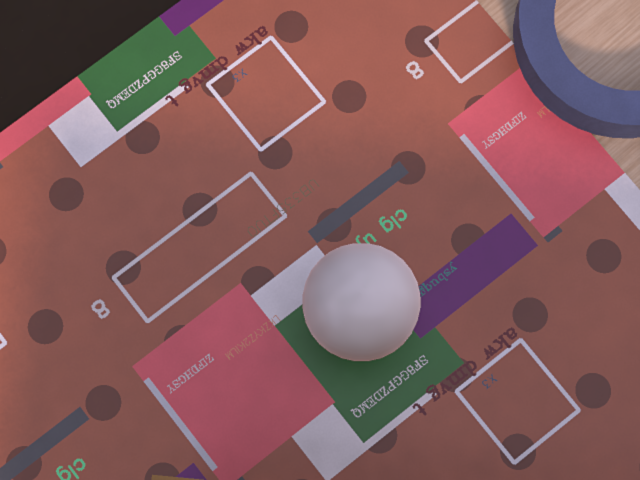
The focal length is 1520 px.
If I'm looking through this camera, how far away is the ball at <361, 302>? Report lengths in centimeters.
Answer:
70
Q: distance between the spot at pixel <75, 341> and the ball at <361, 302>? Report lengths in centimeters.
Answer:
15
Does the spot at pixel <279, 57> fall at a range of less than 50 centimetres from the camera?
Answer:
no
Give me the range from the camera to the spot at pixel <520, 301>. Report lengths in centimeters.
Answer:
76
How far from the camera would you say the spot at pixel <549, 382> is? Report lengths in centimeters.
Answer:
75
